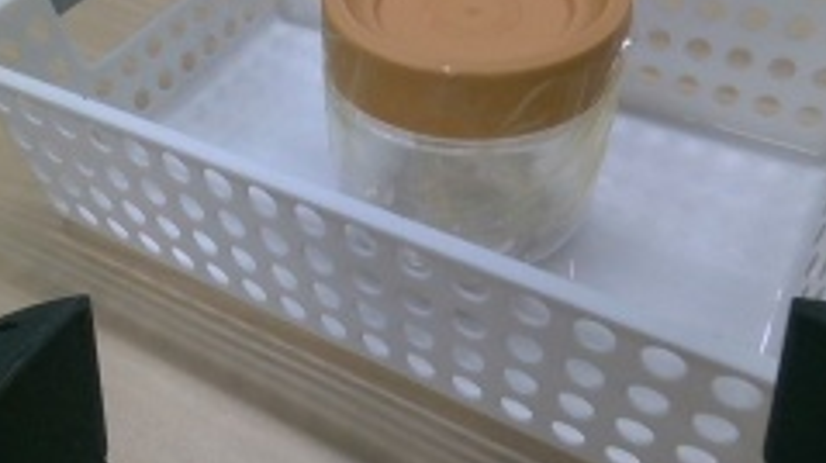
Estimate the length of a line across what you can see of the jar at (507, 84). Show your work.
True size ≈ 7.3 cm
Edge pixels: (327, 47), (611, 106)
Size in the image = √((611 − 327)² + (106 − 47)²) = 290 px
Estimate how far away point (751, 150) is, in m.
0.274
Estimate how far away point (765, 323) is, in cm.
22.7
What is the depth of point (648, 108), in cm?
29.1
